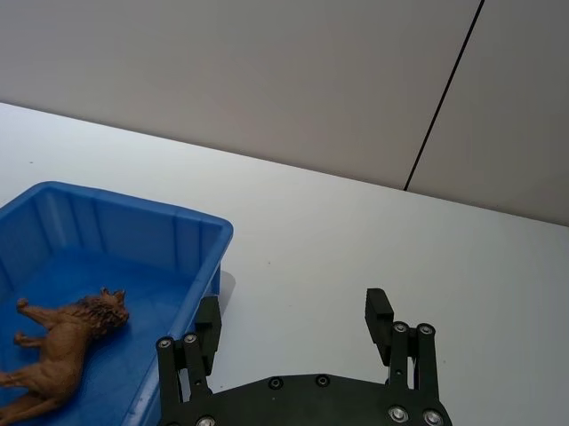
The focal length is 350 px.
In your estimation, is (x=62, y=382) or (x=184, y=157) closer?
(x=62, y=382)

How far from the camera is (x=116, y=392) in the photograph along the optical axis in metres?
0.25

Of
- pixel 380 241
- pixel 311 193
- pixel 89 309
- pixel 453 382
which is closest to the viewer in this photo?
pixel 89 309

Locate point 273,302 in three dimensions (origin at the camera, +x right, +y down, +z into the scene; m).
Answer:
(-0.009, 0.085, 0.336)

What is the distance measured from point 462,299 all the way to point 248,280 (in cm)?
23.2

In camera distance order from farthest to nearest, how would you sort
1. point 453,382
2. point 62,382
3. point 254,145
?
1. point 254,145
2. point 453,382
3. point 62,382

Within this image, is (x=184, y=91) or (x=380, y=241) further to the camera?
(x=184, y=91)

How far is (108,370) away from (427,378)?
233mm

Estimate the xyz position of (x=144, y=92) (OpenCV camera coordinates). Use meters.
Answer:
(-0.207, -0.182, 0.523)

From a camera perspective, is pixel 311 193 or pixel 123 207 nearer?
pixel 123 207

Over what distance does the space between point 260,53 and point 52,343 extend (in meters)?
0.40

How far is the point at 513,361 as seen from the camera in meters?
0.32

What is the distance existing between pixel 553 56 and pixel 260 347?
471 millimetres

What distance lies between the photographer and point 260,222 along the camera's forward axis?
42.6cm

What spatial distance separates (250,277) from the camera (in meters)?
0.36

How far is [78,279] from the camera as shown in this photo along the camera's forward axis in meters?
0.32

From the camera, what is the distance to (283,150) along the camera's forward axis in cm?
54.3

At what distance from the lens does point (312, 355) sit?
0.982ft

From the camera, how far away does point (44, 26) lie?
0.49m

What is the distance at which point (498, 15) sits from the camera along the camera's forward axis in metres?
0.40

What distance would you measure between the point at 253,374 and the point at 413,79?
40.1 centimetres

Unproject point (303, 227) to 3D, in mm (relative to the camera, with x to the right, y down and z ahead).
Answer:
(26, 17, 431)

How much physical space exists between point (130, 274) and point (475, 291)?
1.199 ft
